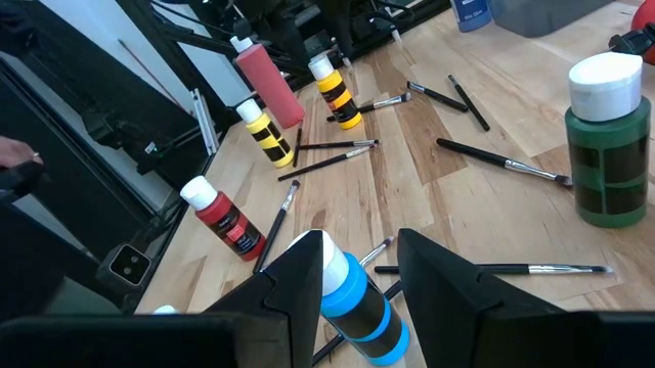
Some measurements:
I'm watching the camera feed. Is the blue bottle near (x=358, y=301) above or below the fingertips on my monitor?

In the image, the blue bottle near (x=358, y=301) is below the fingertips.

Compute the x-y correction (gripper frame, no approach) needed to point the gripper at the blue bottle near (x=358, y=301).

It's 0.2 centimetres right and 6.1 centimetres down in the gripper's frame.

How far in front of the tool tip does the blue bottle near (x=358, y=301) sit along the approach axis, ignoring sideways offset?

4.3 centimetres in the pointing direction.

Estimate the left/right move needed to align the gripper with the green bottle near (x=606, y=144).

That's 12.4 centimetres right.

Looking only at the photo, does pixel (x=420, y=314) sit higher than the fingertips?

No.

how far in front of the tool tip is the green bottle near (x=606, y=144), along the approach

6.4 centimetres more.

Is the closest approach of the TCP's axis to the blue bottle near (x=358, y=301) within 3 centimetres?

no

